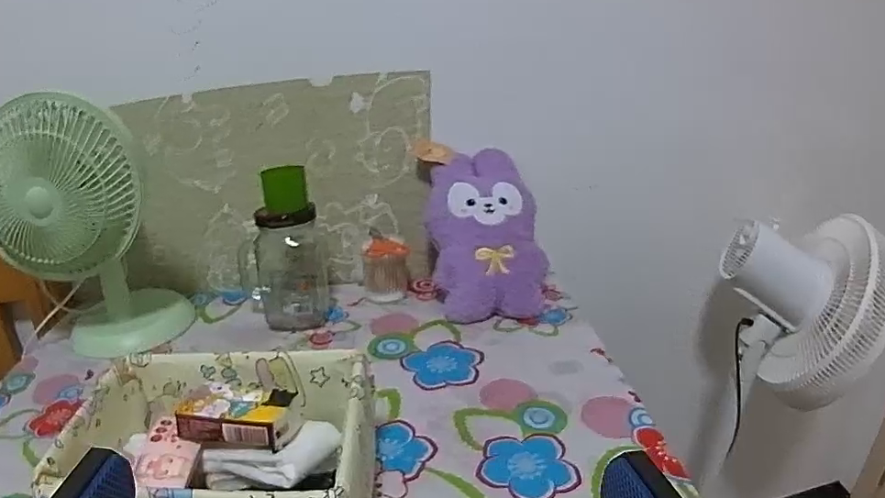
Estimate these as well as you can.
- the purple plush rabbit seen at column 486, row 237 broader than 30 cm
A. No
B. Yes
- A.
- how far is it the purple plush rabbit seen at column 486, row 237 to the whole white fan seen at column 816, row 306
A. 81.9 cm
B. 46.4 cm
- B.
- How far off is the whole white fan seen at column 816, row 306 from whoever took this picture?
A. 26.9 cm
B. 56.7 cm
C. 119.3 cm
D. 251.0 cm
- B.
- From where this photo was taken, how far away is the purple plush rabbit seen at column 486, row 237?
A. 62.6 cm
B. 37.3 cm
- A.
